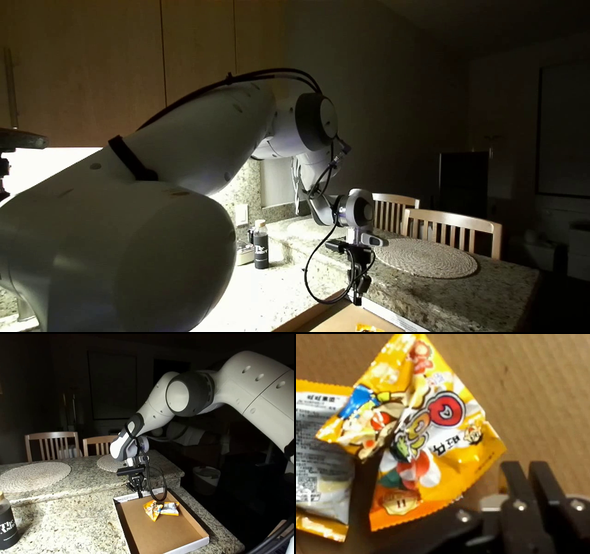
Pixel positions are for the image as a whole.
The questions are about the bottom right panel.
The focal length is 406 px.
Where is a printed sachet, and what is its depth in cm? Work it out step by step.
Location: (433, 439)
Opposite edges: (358, 379), (453, 501)
Size in pixels = √((453 − 358)² + (501 − 379)²) = 155 px
True size ≈ 8.5 cm
Distance = focal length × true size ÷ size in pixels = 406 × 8.5 ÷ 155 = 22.3 cm
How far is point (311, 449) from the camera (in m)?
0.25
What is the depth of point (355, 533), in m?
0.29
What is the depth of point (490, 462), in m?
0.22
